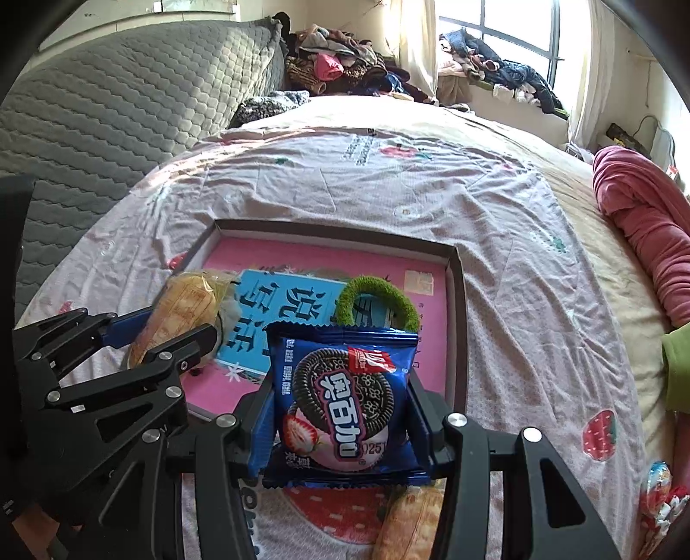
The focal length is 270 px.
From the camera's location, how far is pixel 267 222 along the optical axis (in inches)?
12.20

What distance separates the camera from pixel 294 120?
770 millimetres

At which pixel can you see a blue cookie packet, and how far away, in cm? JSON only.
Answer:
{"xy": [345, 396], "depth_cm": 9.6}

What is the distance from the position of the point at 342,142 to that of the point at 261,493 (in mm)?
640

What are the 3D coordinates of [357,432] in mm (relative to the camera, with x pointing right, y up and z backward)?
(5, -48, -89)

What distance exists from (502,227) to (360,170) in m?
0.255

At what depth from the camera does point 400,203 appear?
35.8 centimetres

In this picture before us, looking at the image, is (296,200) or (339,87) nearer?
(296,200)

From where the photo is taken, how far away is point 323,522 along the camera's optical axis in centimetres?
14.4

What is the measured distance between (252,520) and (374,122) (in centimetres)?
96.3

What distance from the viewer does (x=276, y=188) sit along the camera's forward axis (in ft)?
1.299

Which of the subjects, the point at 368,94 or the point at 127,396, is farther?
the point at 368,94

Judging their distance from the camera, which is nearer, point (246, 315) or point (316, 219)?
point (246, 315)

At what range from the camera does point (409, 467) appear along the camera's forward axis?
3.43 inches

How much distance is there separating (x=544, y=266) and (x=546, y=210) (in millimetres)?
192

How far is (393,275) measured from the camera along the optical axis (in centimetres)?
28.4

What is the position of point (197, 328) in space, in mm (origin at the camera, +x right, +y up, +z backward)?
(-86, -16, -139)

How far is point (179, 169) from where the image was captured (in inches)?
19.57
